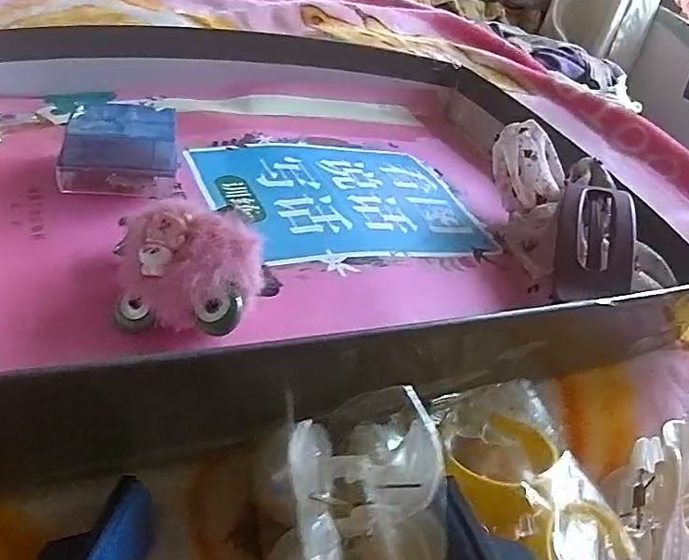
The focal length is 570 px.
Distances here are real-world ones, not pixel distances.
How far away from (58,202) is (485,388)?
6.21 inches

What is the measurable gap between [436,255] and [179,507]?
14.6 centimetres

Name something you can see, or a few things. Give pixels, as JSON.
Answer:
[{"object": "clear packet", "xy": [354, 516]}]

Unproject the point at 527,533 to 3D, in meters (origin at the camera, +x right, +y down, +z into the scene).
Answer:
(0.045, 0.058, 0.121)

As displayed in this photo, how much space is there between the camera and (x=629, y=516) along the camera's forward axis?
0.15 meters

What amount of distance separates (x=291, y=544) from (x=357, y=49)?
0.991 feet

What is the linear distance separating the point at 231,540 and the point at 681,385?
0.20 metres

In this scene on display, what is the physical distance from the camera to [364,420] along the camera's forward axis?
4.82 inches

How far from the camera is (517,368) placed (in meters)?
0.17

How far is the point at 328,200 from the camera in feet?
0.76

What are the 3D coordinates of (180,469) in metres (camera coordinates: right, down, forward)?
(-0.037, 0.043, 0.122)

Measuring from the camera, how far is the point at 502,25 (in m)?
1.62

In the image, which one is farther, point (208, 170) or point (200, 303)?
point (208, 170)

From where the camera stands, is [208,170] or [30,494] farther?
[208,170]

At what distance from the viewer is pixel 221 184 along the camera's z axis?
0.731 ft

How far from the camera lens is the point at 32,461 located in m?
0.10

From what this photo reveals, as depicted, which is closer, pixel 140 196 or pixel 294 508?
pixel 294 508

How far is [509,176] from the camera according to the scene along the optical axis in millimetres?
253
